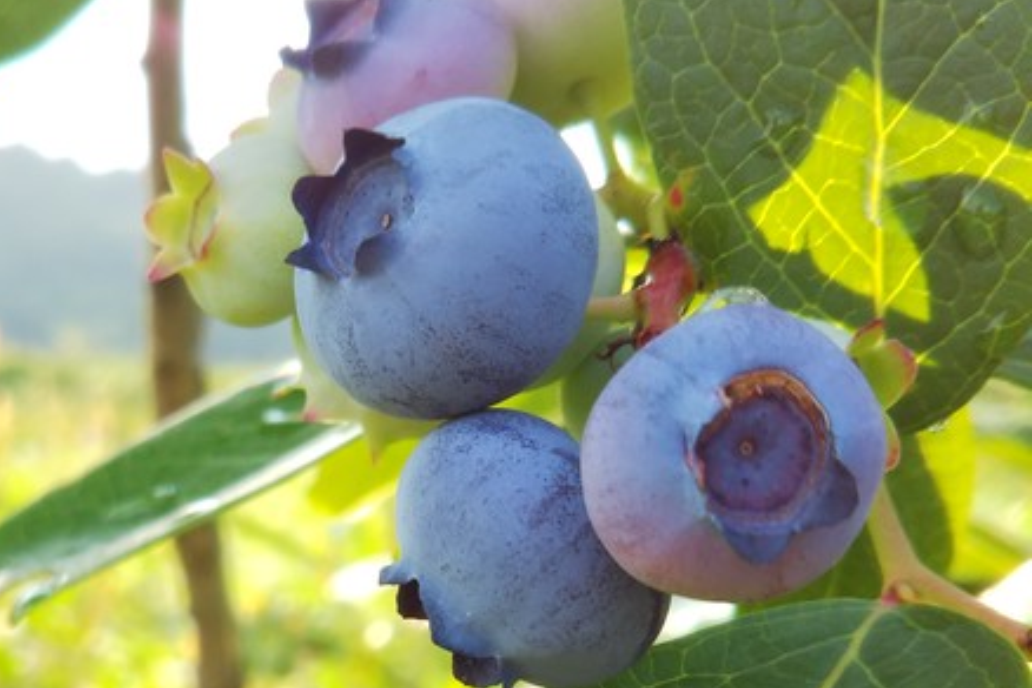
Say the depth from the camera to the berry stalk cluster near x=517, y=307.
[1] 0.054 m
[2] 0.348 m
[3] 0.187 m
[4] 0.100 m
4

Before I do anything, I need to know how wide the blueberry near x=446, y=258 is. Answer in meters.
0.014 m.

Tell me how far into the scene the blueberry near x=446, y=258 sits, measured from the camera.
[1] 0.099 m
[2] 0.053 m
1

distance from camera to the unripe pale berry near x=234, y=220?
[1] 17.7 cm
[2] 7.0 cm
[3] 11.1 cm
3

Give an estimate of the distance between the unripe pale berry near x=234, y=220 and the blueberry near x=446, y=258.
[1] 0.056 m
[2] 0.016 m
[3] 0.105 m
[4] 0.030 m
2

